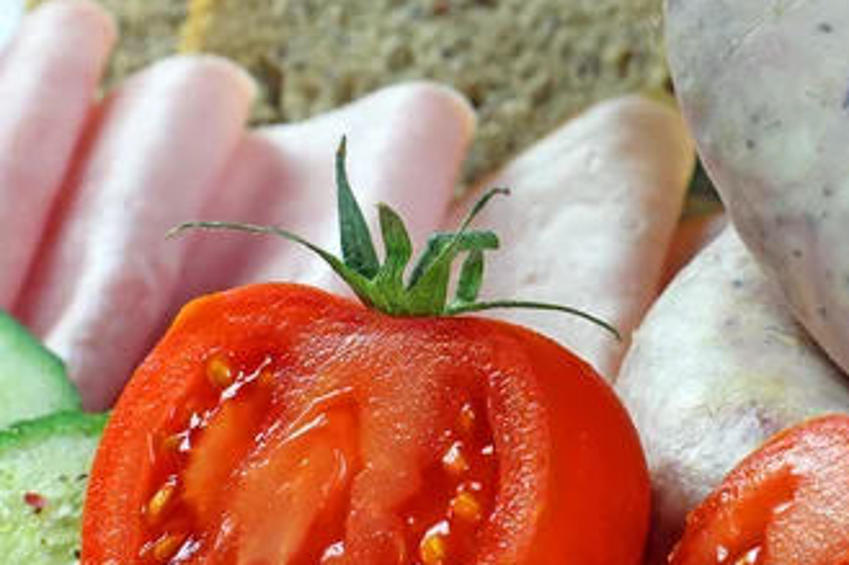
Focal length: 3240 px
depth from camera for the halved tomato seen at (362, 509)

15.4 in

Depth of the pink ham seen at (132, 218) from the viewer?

19.9 in

